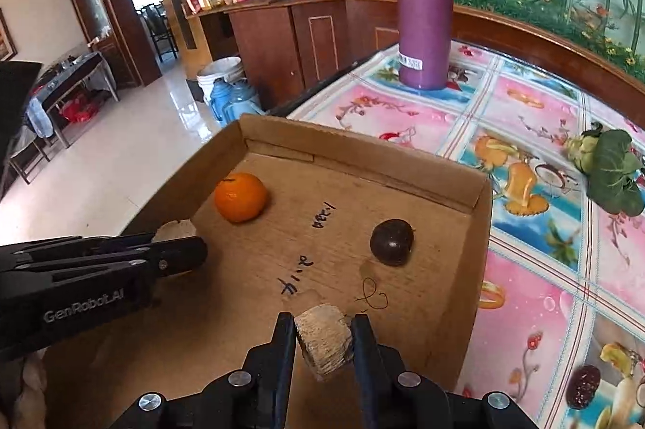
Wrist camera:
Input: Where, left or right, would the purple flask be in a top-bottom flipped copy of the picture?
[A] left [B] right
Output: [B]
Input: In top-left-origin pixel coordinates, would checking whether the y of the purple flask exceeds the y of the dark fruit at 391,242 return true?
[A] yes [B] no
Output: [B]
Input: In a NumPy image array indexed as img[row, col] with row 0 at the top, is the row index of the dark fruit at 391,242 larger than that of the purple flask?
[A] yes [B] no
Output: [A]
